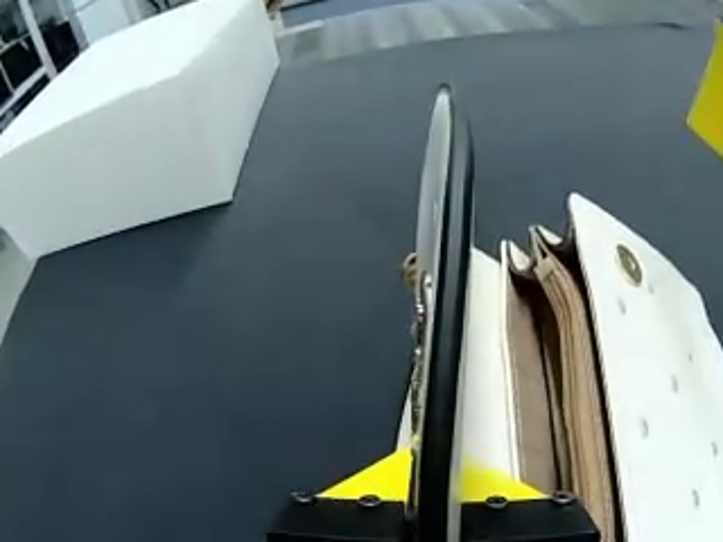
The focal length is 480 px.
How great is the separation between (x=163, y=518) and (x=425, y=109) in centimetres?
47.7

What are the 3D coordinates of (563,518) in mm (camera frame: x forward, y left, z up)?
(77, -37, -48)

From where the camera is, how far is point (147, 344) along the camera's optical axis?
36.7cm

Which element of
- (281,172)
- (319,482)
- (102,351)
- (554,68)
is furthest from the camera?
(554,68)

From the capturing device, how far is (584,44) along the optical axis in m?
0.595

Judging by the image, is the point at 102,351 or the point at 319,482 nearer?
the point at 319,482

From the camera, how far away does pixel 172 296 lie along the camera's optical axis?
39.9 cm

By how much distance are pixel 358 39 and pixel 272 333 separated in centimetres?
59.6

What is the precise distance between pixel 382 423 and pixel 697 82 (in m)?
0.578

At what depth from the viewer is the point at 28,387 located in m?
0.366

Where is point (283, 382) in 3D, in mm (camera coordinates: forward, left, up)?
(313, 53, -74)

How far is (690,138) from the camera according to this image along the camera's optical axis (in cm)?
40.0

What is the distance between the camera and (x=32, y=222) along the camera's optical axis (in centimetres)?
47.5

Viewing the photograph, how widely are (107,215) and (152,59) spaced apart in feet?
0.571

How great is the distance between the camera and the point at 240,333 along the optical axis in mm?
351

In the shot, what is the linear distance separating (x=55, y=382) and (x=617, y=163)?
556mm

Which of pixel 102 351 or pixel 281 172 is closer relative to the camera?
pixel 102 351

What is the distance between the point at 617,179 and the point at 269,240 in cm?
31.5

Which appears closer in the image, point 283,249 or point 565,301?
point 565,301

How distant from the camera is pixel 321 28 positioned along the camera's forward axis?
0.850 m

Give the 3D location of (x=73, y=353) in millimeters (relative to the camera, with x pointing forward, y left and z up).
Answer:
(381, 270, -72)

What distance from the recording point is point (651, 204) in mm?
348

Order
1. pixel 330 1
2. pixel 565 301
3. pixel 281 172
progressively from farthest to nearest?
pixel 330 1 → pixel 281 172 → pixel 565 301
